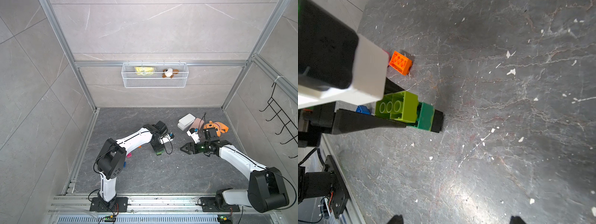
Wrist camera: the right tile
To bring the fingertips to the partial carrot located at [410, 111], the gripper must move 6.1 centimeters left, 1.9 centimeters up and 12.6 centimeters forward.
